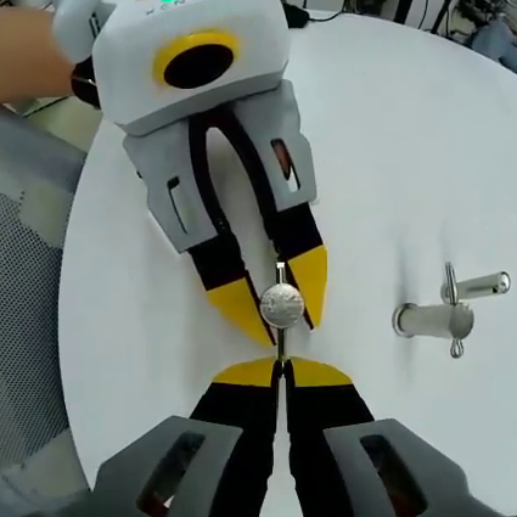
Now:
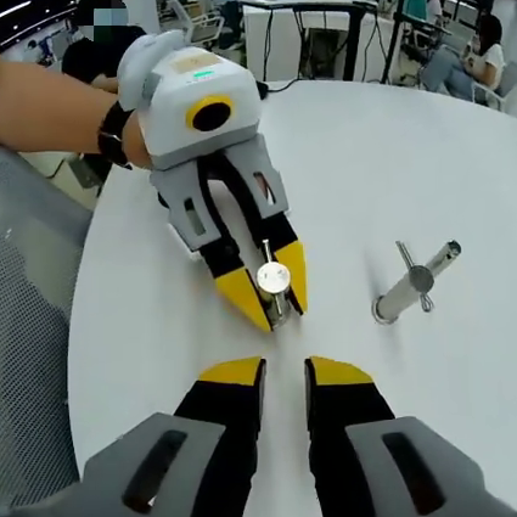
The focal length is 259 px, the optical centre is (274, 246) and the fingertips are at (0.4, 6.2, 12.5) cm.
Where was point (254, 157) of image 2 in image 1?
[276, 116]
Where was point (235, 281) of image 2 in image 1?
[232, 296]
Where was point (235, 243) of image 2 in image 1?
[236, 241]
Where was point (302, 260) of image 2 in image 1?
[323, 272]
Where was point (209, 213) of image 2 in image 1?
[202, 200]
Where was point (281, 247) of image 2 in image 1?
[298, 254]
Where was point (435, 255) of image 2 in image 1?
[477, 277]
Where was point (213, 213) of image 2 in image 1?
[208, 200]
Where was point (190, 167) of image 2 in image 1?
[178, 131]
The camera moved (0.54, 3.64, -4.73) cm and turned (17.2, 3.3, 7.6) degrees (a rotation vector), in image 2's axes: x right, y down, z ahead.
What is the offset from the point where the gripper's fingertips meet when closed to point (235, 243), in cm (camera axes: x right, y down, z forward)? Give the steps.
Match in image 1: (236, 241)
Lens distortion: small
Corrected for the turn = (236, 241) rotated by (-17.2, -3.3, -7.6) degrees = (224, 327)
Disparity in y = 327 − 243 = 84 px
Pixels from centre = 327 − 246 = 81 px
Depth = (focal length × move down − pixels from centre × move ahead) ÷ disparity = (259 × 3.64 − 81 × (-4.73)) ÷ 84 = (942.76 − (-383.13)) ÷ 84 = 1325.89 ÷ 84 = 15.8 cm
Right of the camera = (x − centre x) × depth ÷ focal length = (235 − 274) × 15.8 ÷ 259 = -2.4 cm
Down from the camera = (y − centre y) × depth ÷ focal length = (243 − 246) × 15.8 ÷ 259 = -0.2 cm
Offset = (right, down, depth) − fingertips = (-2.4, -0.2, 15.8) − (0.4, 6.2, 12.5) = (-2.8, -6.4, 3.3) cm
Is that point where the fingertips would close? no
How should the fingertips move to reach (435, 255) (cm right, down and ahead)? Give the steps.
Match in image 1: (477, 277)
Lens distortion: noticeable, but triangulation still works here
Corrected for the turn = (477, 277) rotated by (-17.2, -3.3, -7.6) degrees = (474, 330)
Disparity in y = 330 − 255 = 75 px
Pixels from centre = 330 − 246 = 84 px
Depth = (focal length × move down − pixels from centre × move ahead) ÷ disparity = (259 × 3.64 − 84 × (-4.73)) ÷ 75 = (942.76 − (-397.32)) ÷ 75 = 1340.08 ÷ 75 = 17.9 cm
Right of the camera ≈ 12.9 cm
Down from the camera ≈ 0.7 cm
Offset = (right, down, depth) − fingertips = (12.9, 0.7, 17.9) − (0.4, 6.2, 12.5) = (12.5, -5.5, 5.4) cm
Is that point where the fingertips would close? no
